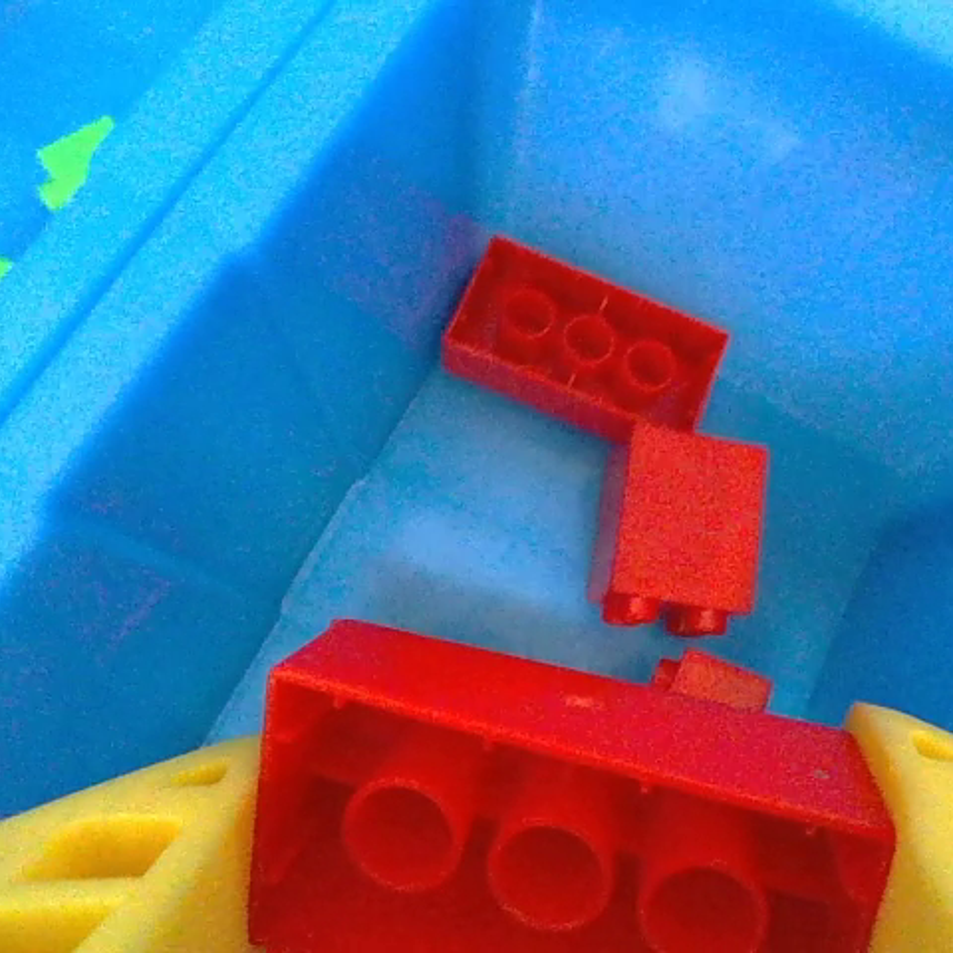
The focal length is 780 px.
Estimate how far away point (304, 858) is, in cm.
8.2
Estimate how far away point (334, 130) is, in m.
0.099
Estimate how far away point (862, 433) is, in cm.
20.3
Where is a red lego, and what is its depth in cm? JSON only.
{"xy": [463, 799], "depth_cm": 7.8}
